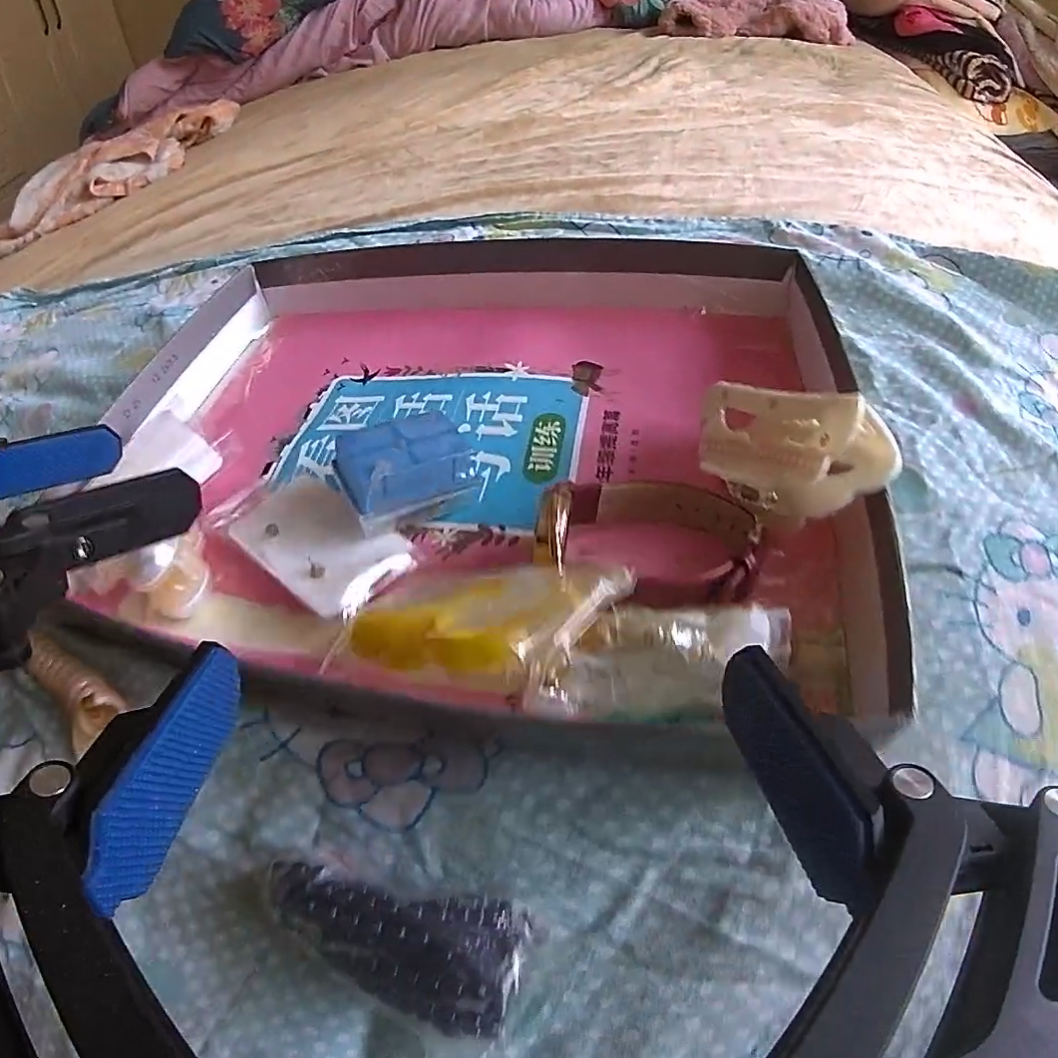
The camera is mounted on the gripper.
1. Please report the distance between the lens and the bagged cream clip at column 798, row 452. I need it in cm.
It's 15.5 cm away.
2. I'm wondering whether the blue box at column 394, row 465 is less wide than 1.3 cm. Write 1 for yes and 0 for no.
0
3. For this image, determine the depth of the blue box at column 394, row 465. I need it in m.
Depth: 0.196 m.
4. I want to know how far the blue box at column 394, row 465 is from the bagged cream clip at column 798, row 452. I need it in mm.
Around 124 mm.
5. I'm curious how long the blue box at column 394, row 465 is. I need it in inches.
Approximately 1.8 in.
